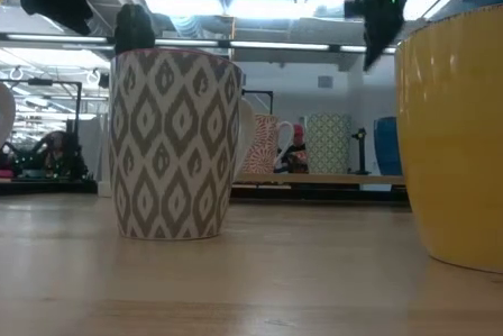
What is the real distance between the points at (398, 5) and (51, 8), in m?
0.561
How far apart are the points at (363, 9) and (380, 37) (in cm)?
6.1
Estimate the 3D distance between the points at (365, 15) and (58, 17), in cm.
52.3
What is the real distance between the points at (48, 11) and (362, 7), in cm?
50.6
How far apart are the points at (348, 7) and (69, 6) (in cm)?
47.4
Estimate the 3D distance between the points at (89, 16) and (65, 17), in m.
0.060
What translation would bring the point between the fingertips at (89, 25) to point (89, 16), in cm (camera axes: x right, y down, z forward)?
1.1, -0.3, -2.4
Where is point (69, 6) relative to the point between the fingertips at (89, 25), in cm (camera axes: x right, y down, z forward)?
-0.7, -1.1, -3.5
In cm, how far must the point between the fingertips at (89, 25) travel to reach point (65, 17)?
4.0
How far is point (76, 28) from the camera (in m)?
0.479
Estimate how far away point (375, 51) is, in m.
0.683
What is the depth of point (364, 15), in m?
0.706
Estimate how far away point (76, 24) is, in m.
0.480
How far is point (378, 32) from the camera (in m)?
0.657
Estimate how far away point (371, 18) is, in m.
0.617
